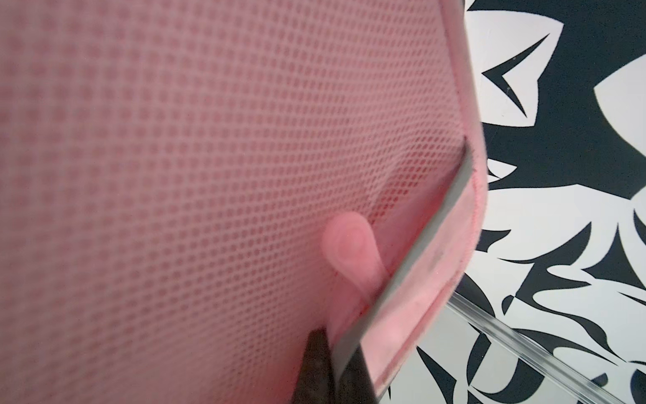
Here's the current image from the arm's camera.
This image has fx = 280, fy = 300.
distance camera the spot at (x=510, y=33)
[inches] 10.5
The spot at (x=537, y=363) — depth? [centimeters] 62.9
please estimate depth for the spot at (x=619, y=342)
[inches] 18.3
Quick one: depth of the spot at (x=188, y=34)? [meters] 0.048
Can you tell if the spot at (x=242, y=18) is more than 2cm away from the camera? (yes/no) Yes.
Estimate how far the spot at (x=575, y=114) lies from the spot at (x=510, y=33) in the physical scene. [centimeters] 10.4
